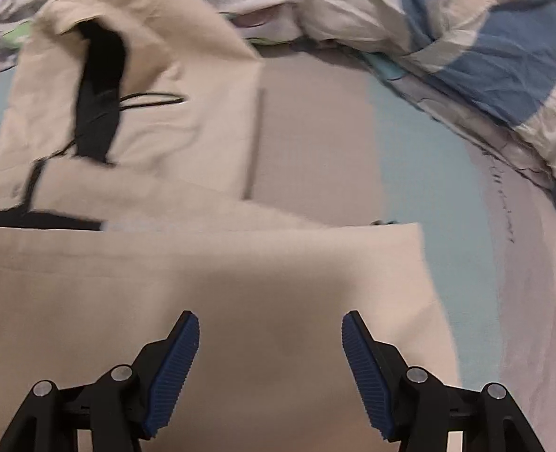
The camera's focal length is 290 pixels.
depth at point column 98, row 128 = 0.21 m
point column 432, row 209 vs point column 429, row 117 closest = point column 432, row 209
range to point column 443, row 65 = 0.24 m
